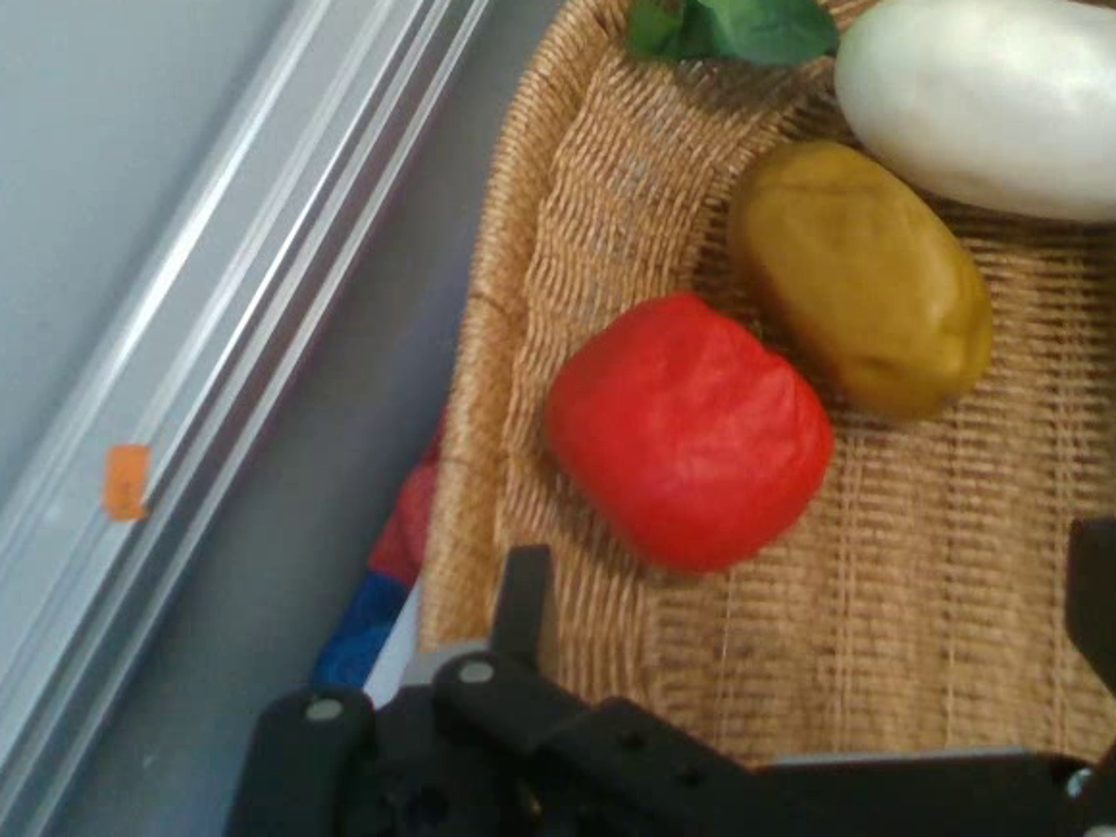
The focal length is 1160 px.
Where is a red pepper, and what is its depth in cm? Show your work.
Position in the image: (687, 430)
Endpoints: (602, 332), (778, 535)
Apparent size = sqrt((778 - 602)**2 + (535 - 332)**2) = 269 px
True size ~ 7.2 cm
Depth = focal length * true size / apparent size = 1160 * 7.2 / 269 = 31.0 cm
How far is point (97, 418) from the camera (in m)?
0.462
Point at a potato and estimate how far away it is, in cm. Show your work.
Position in the image: (861, 278)
Endpoints: (755, 160), (967, 391)
Apparent size = sqrt((967 - 755)**2 + (391 - 160)**2) = 314 px
True size ~ 8.9 cm
Depth = focal length * true size / apparent size = 1160 * 8.9 / 314 = 32.9 cm
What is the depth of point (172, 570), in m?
0.461
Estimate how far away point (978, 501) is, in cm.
34.2
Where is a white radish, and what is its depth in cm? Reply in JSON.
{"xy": [1024, 101], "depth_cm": 31.2}
